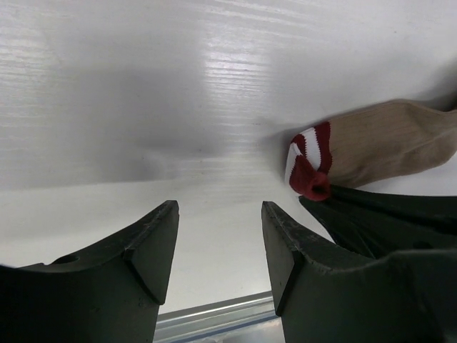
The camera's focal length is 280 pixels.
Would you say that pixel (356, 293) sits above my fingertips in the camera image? No.
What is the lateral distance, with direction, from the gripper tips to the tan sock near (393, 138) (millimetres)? Right: 117 millimeters.
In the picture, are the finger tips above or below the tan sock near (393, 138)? Below.
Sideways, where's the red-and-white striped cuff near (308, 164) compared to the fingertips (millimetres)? Right: 52 millimeters.
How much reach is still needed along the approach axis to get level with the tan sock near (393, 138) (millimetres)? About 57 millimeters.
